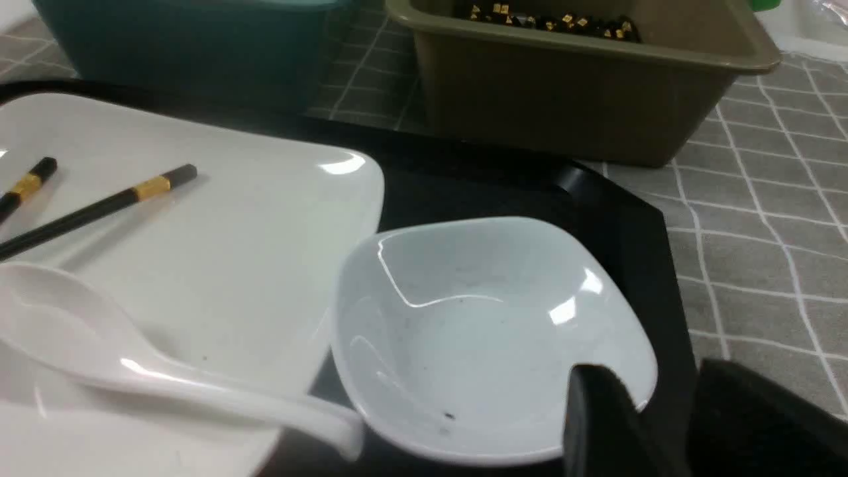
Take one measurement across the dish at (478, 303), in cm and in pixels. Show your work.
Actual size ≈ 13.3 cm
Opposite edges: (335, 361), (640, 325)
Size in the image = √((640 − 335)² + (361 − 325)²) = 307 px
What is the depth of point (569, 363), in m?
0.272
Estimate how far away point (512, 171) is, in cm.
39.5
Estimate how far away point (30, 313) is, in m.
0.256
